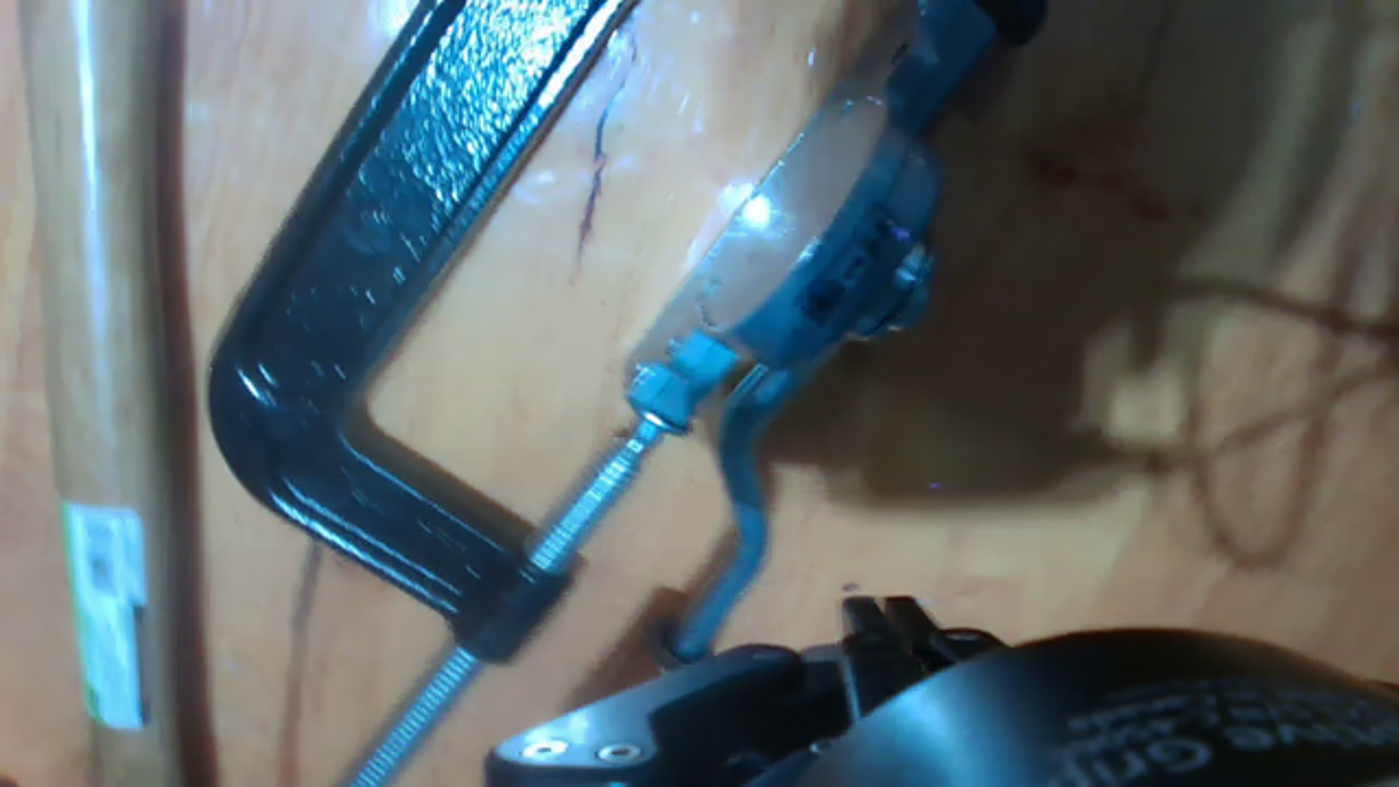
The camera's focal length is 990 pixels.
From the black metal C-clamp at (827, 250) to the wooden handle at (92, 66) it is 20.5 centimetres.
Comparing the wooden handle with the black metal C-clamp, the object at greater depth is the wooden handle.
